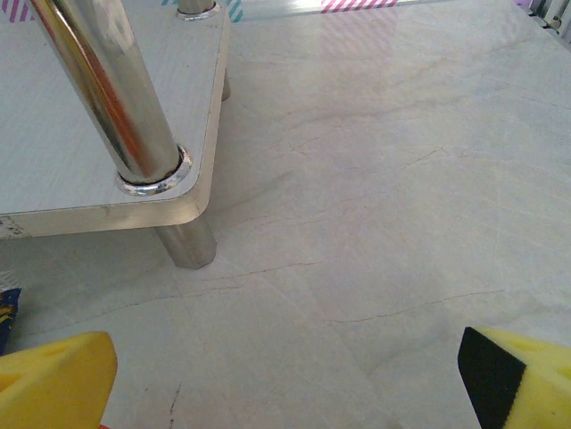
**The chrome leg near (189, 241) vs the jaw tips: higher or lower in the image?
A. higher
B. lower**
A. higher

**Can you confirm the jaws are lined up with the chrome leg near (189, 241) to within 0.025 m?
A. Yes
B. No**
B. No

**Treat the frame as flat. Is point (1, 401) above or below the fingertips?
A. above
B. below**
B. below

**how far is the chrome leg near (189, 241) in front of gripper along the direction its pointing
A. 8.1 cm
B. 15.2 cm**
A. 8.1 cm

